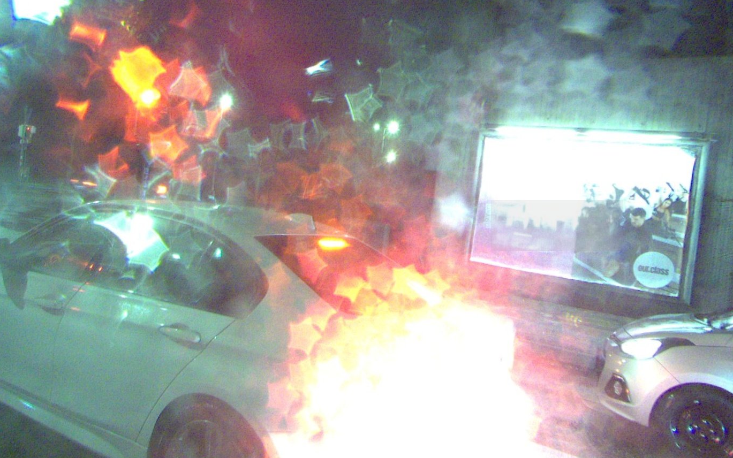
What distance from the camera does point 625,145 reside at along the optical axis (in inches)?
393

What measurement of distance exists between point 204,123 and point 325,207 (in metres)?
54.1

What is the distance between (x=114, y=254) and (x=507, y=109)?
29.2 feet

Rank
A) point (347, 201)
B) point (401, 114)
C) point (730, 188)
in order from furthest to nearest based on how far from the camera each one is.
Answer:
point (401, 114), point (347, 201), point (730, 188)

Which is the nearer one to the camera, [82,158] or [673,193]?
[673,193]

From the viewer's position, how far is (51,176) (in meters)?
46.9

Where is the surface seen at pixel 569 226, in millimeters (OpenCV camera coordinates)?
(3786, -63, 10314)

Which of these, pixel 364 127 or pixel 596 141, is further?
pixel 364 127

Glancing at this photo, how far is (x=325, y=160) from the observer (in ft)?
228

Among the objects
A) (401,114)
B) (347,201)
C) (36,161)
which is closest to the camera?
(347,201)

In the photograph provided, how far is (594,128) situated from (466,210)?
279cm

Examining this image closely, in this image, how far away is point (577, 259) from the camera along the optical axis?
405 inches

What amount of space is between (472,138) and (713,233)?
446cm

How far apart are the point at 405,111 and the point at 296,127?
11.5m

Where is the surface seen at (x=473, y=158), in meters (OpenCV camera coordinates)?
(2.19, -1.43, 11.16)

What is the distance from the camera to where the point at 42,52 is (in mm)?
52711

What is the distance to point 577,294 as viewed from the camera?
34.0 feet

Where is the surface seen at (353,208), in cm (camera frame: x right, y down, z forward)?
(-43, -60, 1640)

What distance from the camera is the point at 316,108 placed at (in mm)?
28802

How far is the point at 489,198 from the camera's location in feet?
35.9

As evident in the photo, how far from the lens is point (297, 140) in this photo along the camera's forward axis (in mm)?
28209

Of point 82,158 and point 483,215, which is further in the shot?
point 82,158

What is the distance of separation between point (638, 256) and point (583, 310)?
4.32 ft
